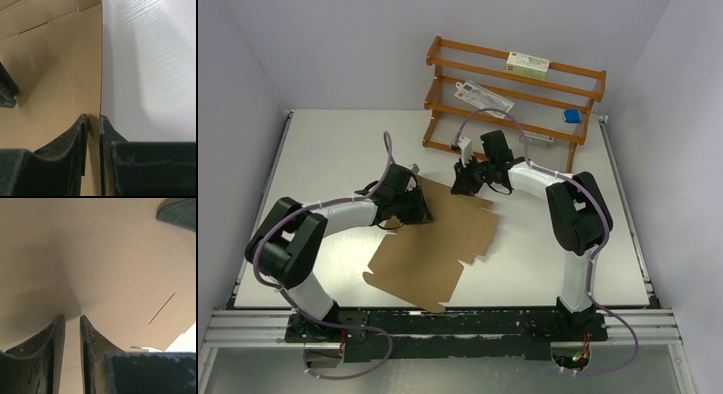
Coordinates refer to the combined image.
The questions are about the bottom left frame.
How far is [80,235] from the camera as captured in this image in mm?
121

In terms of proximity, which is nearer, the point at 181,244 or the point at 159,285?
the point at 181,244

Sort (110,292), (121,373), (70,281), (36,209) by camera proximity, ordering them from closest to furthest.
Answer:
(121,373)
(36,209)
(70,281)
(110,292)

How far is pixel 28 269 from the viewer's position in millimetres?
113

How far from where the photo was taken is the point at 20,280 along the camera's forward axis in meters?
0.114

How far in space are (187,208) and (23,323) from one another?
13.7cm

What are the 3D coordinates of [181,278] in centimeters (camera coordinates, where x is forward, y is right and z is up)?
(20.8, 9.3, 2.0)

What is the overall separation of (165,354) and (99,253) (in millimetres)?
110

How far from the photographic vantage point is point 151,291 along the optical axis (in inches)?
7.68

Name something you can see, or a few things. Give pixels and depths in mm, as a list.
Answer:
- cardboard (110,259): 144 mm

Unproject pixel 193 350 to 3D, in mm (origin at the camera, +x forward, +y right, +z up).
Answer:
(416, 212, -122)

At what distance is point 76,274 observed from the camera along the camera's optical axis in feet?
0.444

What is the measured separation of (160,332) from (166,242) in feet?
0.464

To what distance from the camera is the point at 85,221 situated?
0.385 ft

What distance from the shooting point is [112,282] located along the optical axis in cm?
16.0

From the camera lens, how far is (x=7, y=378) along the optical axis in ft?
0.126

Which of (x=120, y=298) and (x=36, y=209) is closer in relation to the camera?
(x=36, y=209)
